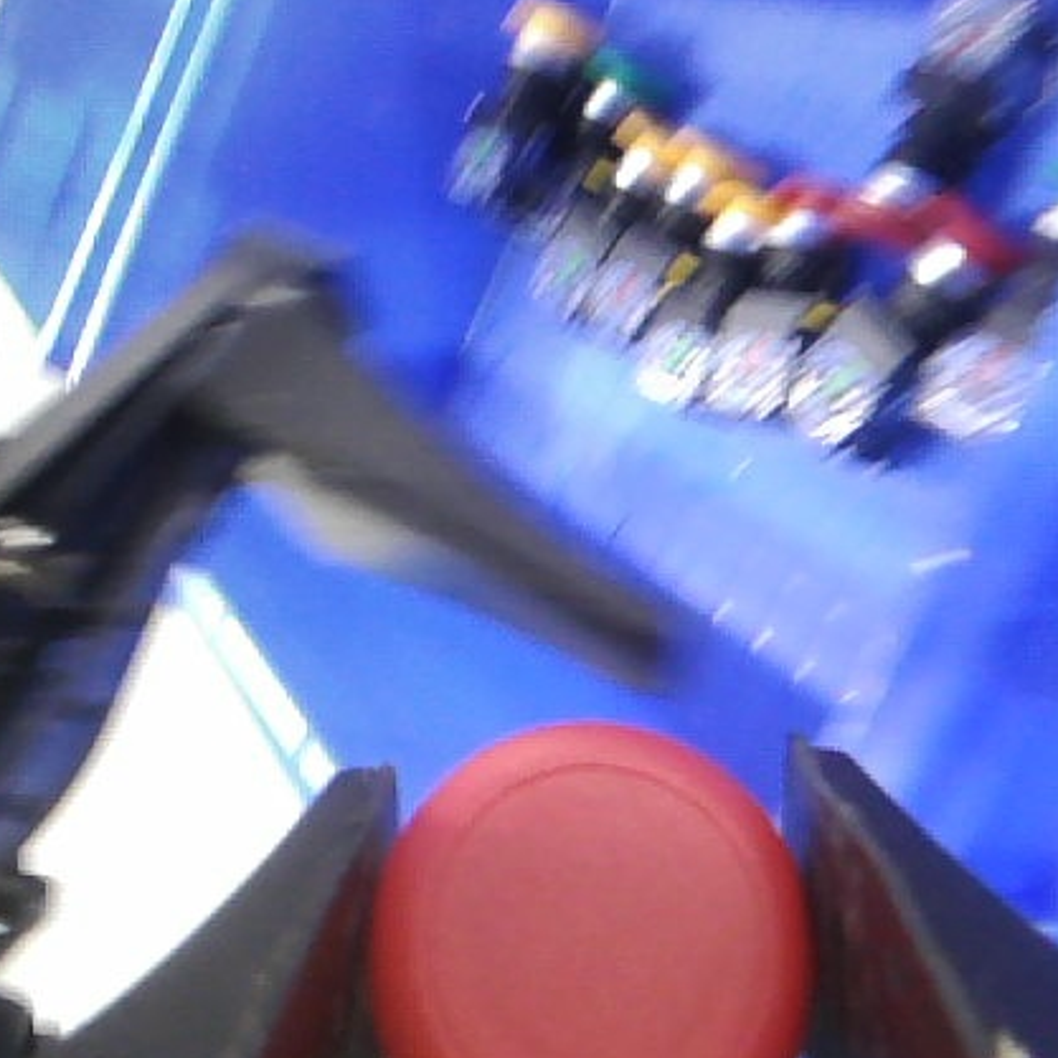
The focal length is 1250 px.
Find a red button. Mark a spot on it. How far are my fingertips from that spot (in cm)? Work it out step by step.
Where the fingertips would meet: at (600, 857), depth ≈ 11.7 cm
Red button: at (594, 947), depth ≈ 9.3 cm
Ahead = object depth − fingertip depth = 9.3 − 11.7 = -2.4 cm
Right of the fingertips ≈ -0.1 cm
Down from the fingertips ≈ 0.0 cm
Straight-line distance = √(ahead² + right² + down²) = √((-2.4)² + (-0.1)² + 0.0²) = 2.4 cm
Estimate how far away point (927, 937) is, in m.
0.08
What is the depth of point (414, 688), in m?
0.36
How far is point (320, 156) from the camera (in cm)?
52.4
